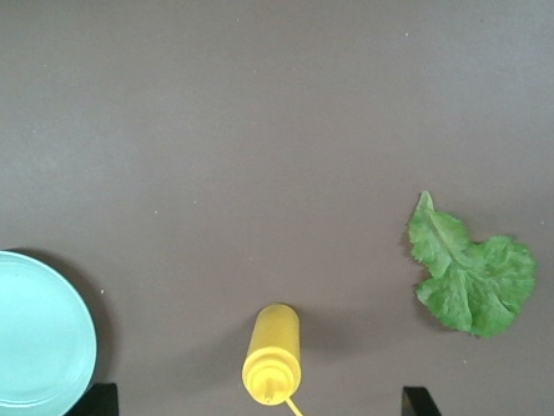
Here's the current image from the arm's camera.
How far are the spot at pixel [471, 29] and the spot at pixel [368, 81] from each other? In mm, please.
The real-world distance between the spot at pixel [471, 29] and the spot at pixel [368, 81] is approximately 117 mm.

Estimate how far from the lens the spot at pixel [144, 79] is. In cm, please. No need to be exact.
Seen from the camera, the spot at pixel [144, 79] lies at a depth of 51 cm.

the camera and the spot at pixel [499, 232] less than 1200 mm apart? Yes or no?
yes

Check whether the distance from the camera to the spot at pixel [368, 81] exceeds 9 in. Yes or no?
yes

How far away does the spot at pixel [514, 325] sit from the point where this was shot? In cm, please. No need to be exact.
Relative to the camera, the spot at pixel [514, 325] sits at a depth of 52 cm.

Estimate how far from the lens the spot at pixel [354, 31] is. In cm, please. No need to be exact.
The spot at pixel [354, 31] has a depth from the camera of 49 cm.

